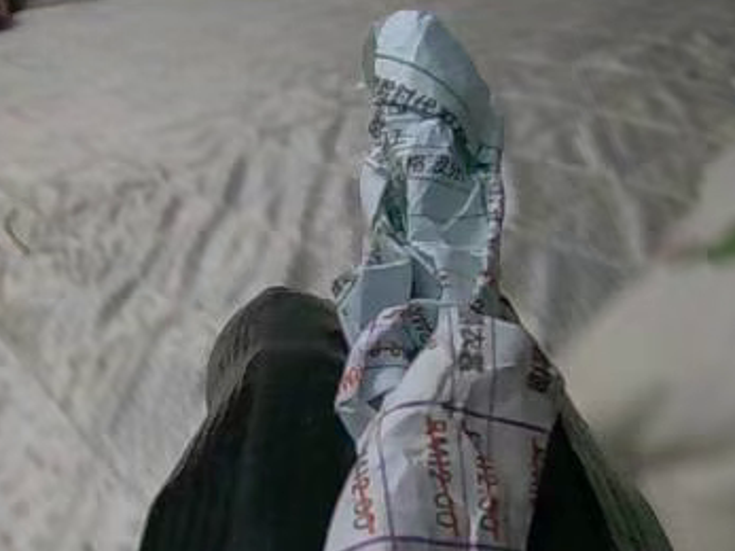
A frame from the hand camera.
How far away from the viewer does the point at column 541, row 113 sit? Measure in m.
I'd estimate 0.707 m.

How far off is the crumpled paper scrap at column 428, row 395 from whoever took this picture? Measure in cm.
Close to 6.2 cm.

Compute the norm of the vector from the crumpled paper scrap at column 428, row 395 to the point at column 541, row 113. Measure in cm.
Somewhere around 67.4 cm.

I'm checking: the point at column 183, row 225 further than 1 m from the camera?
No

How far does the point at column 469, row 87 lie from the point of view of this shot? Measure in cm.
8.8 cm from the camera.

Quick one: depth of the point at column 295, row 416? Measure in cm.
Around 6.6 cm.

